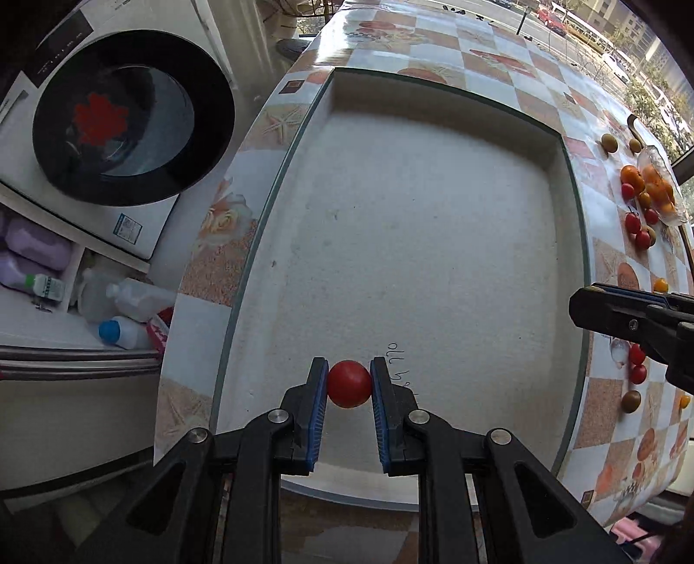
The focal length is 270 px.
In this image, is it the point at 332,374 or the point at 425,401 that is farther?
the point at 425,401

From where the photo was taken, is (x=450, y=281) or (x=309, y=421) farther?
(x=450, y=281)

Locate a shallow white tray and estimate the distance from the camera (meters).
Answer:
[412, 217], 0.167 meters

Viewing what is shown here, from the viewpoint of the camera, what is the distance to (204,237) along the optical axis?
0.573 ft

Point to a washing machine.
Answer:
[126,117]

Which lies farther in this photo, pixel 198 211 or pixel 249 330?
pixel 198 211

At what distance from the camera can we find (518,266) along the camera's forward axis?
159 millimetres

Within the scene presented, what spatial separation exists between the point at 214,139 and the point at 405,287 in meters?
0.528

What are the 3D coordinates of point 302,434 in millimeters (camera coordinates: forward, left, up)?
(74, 14, -42)

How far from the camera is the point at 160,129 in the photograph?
0.448 meters

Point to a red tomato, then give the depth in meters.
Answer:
(349, 384), 0.110 meters

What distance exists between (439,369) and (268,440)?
0.111 meters

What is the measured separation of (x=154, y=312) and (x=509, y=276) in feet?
2.466

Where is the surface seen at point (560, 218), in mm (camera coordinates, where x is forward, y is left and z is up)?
(160, -171, 63)

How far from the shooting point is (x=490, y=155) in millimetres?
178

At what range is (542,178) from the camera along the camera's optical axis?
0.575 feet

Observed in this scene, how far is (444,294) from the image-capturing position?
156mm

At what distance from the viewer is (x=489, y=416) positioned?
0.464 ft

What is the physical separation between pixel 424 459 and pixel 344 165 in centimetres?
18.3

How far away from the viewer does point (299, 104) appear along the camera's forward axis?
196 mm
